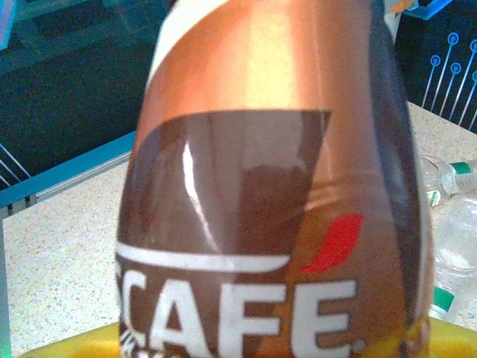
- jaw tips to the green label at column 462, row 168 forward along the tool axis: 31.7 cm.
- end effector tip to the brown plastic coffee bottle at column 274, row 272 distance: 5.1 cm.
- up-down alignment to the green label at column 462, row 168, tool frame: Down: 6.9 cm.
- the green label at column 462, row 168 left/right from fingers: Right: 24.3 cm.
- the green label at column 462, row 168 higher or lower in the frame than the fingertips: Higher.
